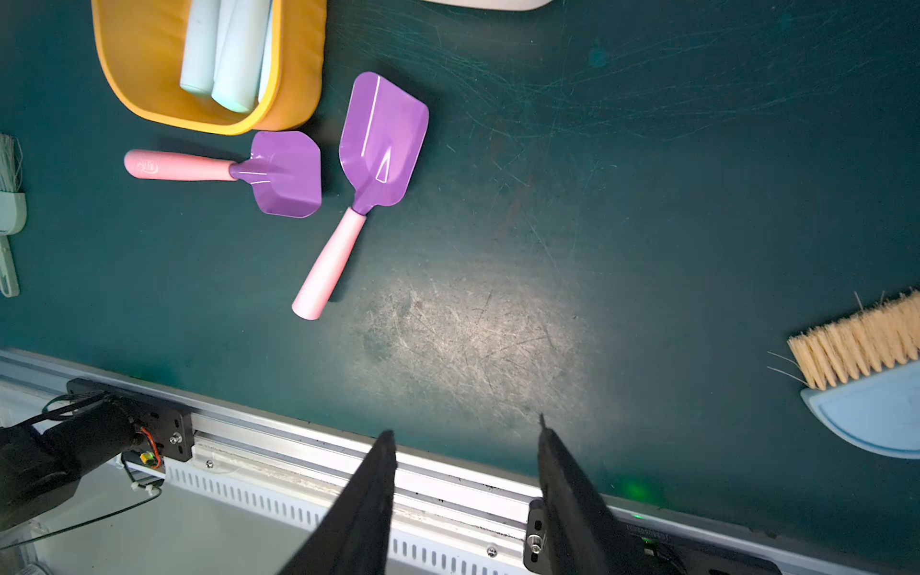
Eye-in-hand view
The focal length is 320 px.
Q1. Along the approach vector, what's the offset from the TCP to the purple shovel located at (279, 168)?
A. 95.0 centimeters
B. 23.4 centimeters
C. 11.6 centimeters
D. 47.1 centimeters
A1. B. 23.4 centimeters

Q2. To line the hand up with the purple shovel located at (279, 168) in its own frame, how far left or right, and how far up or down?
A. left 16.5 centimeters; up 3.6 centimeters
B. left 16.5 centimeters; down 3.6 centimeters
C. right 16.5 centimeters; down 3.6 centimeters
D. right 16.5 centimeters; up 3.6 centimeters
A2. A. left 16.5 centimeters; up 3.6 centimeters

